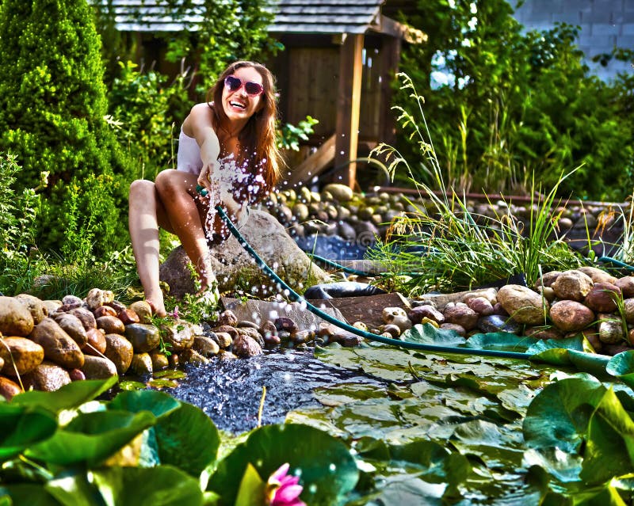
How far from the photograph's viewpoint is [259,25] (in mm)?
8008

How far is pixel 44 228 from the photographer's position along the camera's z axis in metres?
4.45

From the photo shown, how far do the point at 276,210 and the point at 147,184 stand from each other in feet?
12.2

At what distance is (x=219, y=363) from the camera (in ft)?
9.83

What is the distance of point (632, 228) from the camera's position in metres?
4.96

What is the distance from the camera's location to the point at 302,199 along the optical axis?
26.3ft

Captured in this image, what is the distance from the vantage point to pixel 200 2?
8016mm

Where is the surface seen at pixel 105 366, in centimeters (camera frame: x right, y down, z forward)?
(-76, 41, 259)

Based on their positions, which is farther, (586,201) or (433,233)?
(586,201)

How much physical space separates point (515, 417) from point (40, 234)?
3254mm

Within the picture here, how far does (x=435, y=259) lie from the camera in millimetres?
4664

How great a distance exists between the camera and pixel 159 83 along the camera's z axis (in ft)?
26.2

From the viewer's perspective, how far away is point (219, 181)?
3.96 m

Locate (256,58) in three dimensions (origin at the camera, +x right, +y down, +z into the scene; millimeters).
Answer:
(-709, -2279, 8453)

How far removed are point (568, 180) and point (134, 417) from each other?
8.32 meters

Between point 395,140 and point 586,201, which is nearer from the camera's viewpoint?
point 586,201

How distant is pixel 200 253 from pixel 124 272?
68cm

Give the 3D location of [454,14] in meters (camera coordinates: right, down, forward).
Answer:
(1.69, -2.94, 8.91)

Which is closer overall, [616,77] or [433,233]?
[433,233]

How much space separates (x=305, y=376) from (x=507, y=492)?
1.25 m

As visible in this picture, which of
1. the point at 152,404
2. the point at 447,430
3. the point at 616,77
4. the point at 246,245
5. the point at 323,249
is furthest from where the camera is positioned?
the point at 616,77

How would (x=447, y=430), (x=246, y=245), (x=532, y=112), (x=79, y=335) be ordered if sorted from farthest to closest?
(x=532, y=112), (x=246, y=245), (x=79, y=335), (x=447, y=430)

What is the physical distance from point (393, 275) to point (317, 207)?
123 inches
